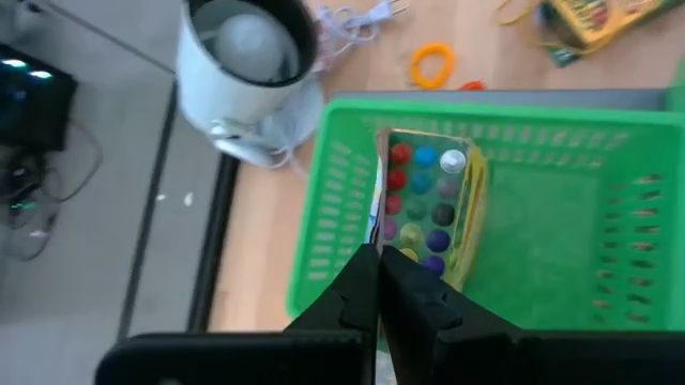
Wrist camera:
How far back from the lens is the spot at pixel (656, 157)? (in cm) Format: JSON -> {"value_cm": 13.8}
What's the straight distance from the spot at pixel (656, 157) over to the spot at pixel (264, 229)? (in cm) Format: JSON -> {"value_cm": 36.9}
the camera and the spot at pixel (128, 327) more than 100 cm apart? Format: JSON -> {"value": true}
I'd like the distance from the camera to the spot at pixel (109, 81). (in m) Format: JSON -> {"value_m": 1.931}
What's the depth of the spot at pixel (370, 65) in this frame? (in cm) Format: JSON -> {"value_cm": 41.1}
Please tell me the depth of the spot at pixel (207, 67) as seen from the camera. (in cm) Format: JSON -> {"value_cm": 26.6}
